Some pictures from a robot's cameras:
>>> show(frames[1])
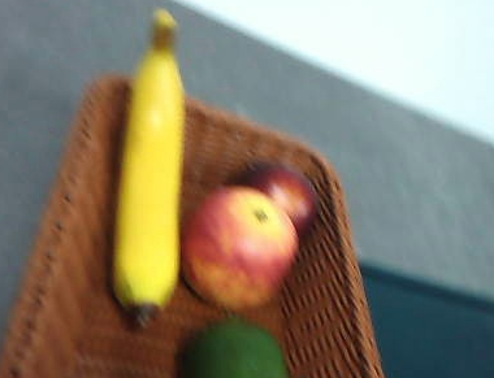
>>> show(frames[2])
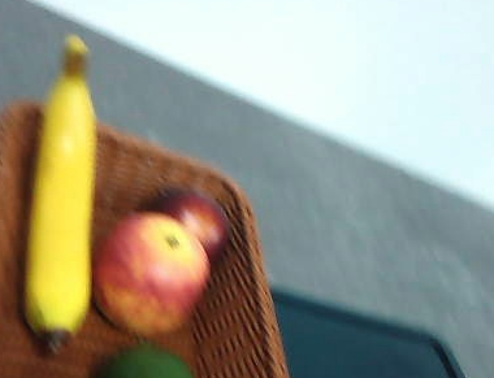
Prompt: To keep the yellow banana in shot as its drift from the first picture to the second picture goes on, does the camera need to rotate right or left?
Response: left

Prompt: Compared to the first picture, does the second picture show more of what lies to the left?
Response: no

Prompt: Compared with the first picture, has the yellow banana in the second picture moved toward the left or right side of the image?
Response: left

